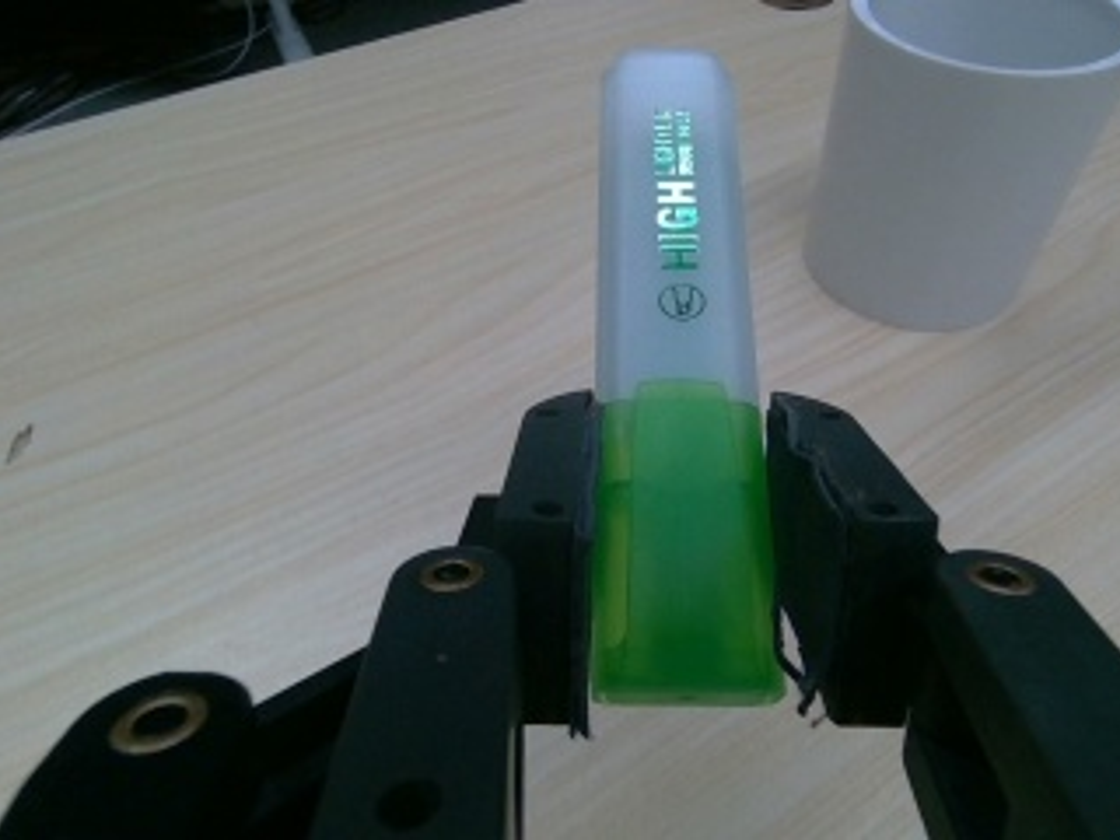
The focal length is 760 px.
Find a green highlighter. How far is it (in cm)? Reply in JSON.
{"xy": [677, 421], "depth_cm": 9.0}
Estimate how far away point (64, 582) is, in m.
0.215
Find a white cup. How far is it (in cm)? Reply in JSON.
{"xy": [971, 148], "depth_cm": 22.1}
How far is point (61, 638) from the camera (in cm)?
20.5
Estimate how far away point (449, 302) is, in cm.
28.9
